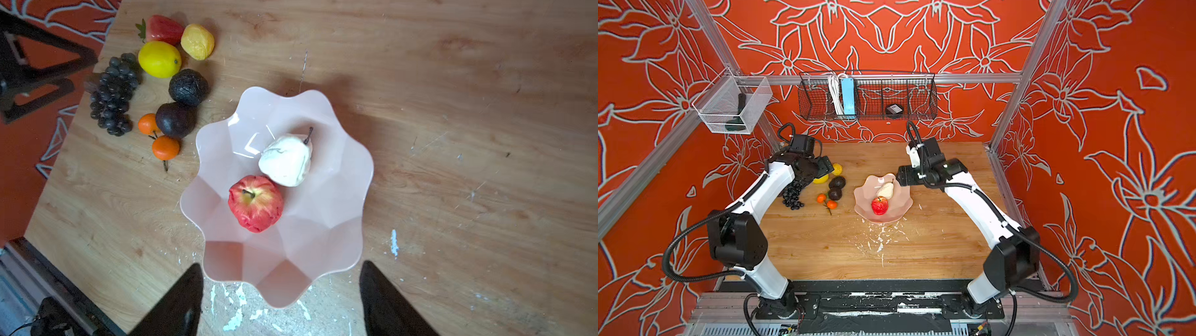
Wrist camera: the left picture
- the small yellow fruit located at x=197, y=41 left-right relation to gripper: left
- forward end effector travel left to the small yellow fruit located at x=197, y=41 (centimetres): 38
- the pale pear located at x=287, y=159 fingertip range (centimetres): 17
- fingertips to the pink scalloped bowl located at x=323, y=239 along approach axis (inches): 5
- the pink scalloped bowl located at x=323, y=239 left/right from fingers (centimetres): 5 right
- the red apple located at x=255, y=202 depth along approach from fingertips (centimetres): 15
